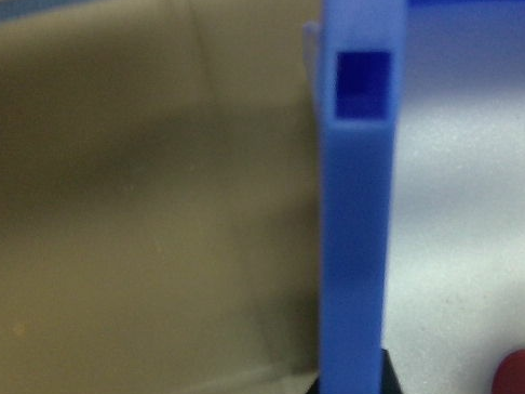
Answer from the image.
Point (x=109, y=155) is 0 mm above the work surface.
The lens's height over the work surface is 296 mm.
